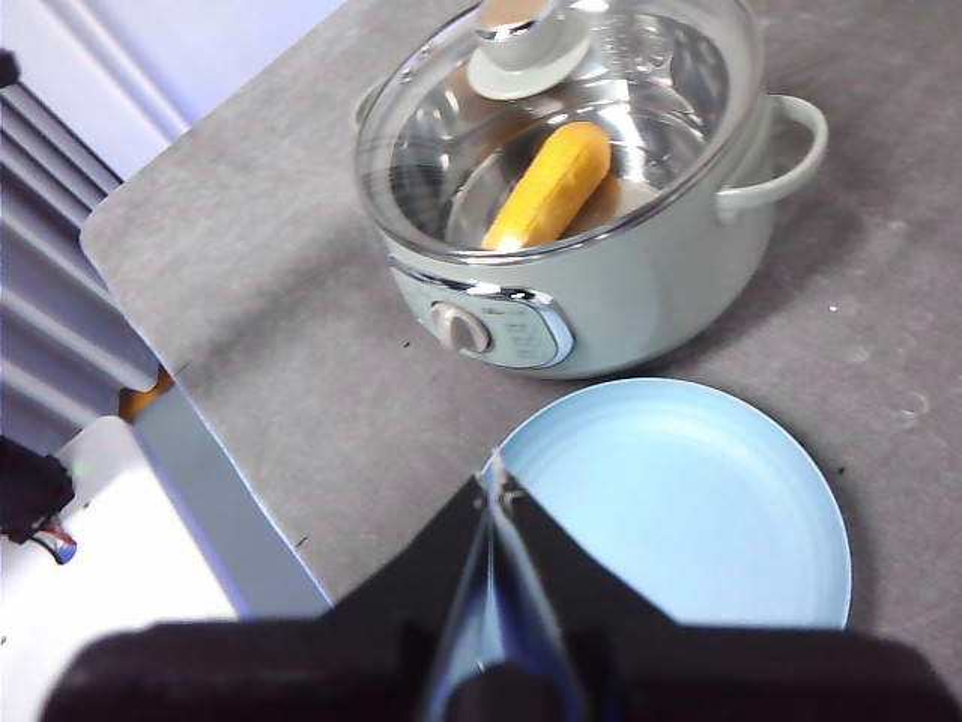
**Question:** Which way should the gripper drift, right or left, to bump into the lid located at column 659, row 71?
A) left
B) right
**Answer:** B)

**Question:** A stop to keep the corn from being dragged toward the gripper should go on which side of the corn, right or left, in the camera's view?
A) left
B) right
**Answer:** A)

**Question:** Suppose the arm on whichever side of the frame is closer handles the lid. Is that the right-side arm?
A) no
B) yes
**Answer:** B)

